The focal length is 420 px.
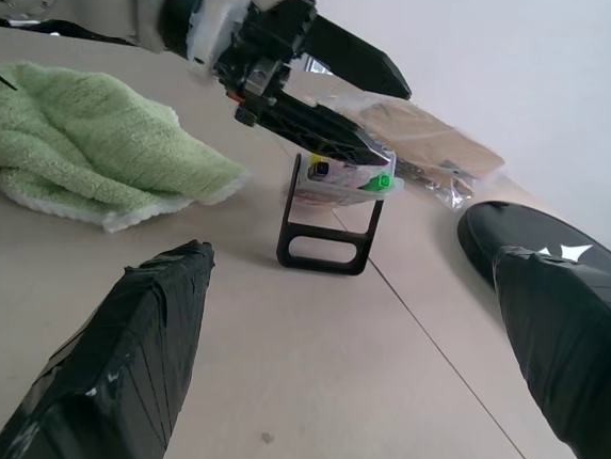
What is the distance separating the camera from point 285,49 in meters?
0.225

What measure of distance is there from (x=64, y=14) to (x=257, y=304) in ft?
0.668

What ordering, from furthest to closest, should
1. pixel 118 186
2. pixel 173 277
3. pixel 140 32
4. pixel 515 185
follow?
pixel 515 185 → pixel 118 186 → pixel 140 32 → pixel 173 277

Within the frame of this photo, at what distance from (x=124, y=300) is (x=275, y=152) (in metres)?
0.405

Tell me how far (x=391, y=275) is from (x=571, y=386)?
289mm

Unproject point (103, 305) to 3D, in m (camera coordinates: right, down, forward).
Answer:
(-0.032, 0.012, 0.068)

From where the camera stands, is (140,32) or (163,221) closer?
(140,32)

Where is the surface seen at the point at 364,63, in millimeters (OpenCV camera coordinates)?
(35, -99, 247)

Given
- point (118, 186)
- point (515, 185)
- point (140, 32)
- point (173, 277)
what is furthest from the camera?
point (515, 185)

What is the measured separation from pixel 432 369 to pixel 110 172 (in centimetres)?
27.5

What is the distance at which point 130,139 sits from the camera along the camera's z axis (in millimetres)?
302

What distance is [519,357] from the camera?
8.8 cm

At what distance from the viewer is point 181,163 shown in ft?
1.003

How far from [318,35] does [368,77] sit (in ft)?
0.126

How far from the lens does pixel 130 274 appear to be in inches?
3.01

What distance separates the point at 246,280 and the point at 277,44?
16.2cm

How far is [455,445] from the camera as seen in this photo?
0.250 meters

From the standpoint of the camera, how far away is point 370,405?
0.255 meters

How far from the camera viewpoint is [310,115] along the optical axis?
10.29 inches

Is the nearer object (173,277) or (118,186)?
(173,277)

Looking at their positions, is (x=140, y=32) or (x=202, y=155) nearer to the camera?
(x=140, y=32)

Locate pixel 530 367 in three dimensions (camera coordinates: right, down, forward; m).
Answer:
(0.045, 0.028, 0.083)

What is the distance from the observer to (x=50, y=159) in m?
0.290
